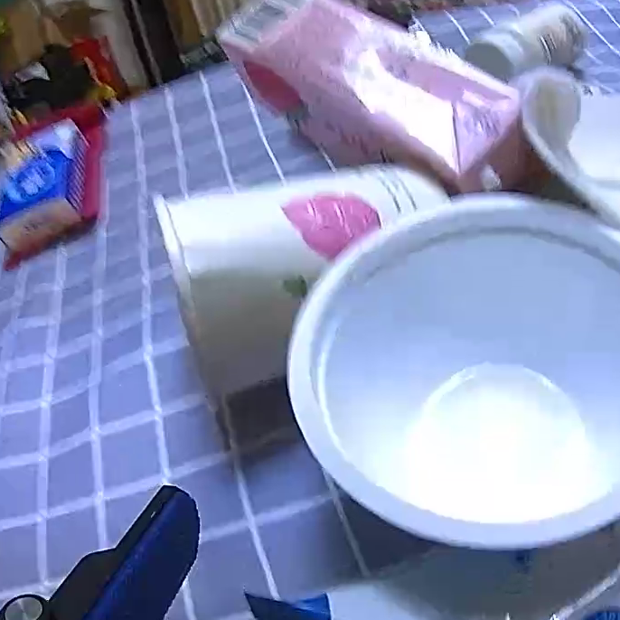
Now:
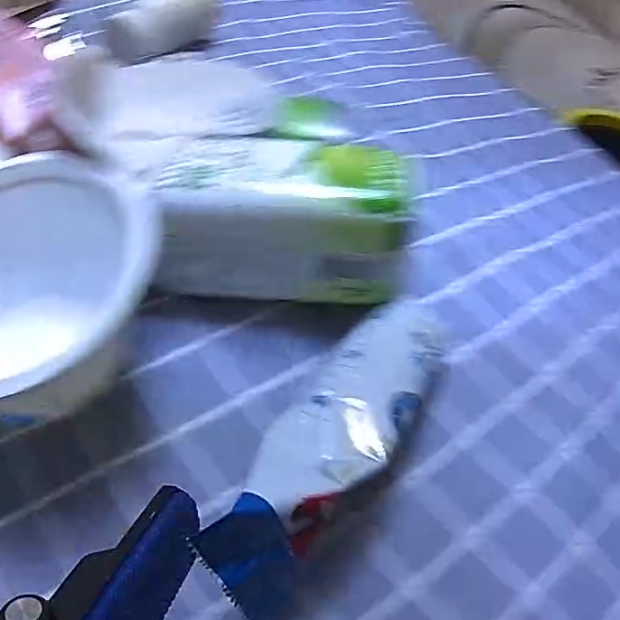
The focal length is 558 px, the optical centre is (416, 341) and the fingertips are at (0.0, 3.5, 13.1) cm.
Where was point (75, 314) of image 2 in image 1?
[567, 417]
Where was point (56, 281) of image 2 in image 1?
[526, 360]
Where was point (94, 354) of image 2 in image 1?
out of view
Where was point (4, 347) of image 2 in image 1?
[456, 446]
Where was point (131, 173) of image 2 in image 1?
out of view
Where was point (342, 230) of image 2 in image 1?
out of view
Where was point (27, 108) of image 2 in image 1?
[470, 135]
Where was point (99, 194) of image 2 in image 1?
[612, 262]
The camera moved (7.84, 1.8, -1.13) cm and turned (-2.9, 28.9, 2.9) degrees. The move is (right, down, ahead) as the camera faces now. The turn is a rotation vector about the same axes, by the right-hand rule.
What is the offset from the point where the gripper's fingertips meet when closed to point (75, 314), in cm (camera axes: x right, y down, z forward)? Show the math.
Match in image 1: (567, 417)
Lens distortion: too large to triangulate
Depth by eye ~ 16.9 cm
Right of the camera ~ -12.0 cm
Down from the camera ~ -0.9 cm
From the fingertips = (right, down, depth) - fingertips = (-12.0, -0.9, 16.9) - (0.0, 3.5, 13.1) = (-12.0, -4.4, 3.8) cm
Would the fingertips close on that exact spot? no
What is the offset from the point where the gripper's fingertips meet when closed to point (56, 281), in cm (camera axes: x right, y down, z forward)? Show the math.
Match in image 1: (526, 360)
Lens distortion: too large to triangulate
Depth by eye ~ 16.9 cm
Right of the camera ~ -12.9 cm
Down from the camera ~ -2.1 cm
From the fingertips = (right, down, depth) - fingertips = (-12.9, -2.1, 16.9) - (0.0, 3.5, 13.1) = (-12.9, -5.6, 3.8) cm
Would the fingertips close on that exact spot? no
